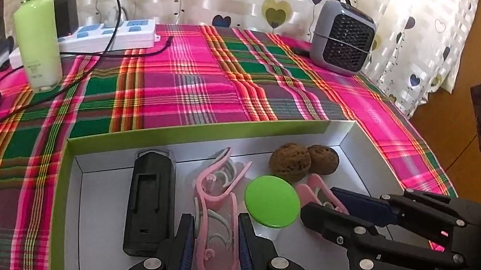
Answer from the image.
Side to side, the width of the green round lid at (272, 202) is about 3.3 centimetres.
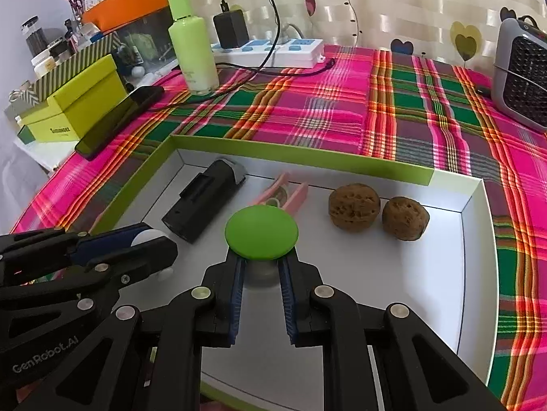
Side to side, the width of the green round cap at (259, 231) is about 3.3 centimetres.
